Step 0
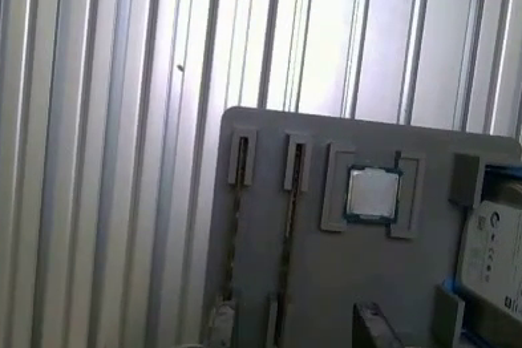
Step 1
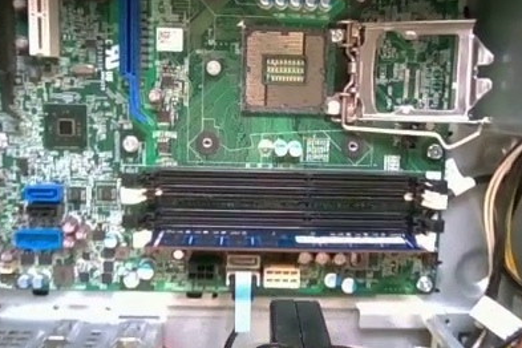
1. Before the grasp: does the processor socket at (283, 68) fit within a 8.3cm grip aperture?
yep
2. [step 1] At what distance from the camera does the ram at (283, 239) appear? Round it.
approximately 26cm
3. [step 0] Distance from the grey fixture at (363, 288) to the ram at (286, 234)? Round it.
approximately 7cm
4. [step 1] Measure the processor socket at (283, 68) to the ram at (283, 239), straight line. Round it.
approximately 9cm
